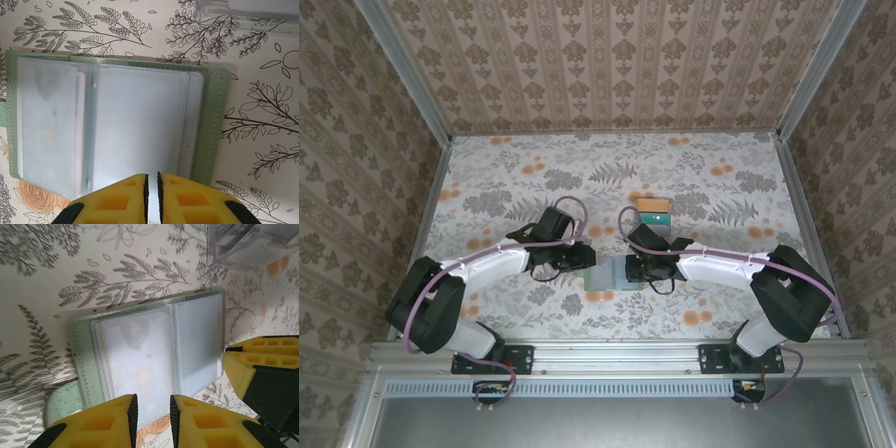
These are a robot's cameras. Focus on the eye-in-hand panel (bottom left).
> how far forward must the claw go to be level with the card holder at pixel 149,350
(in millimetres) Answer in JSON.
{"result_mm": 61}
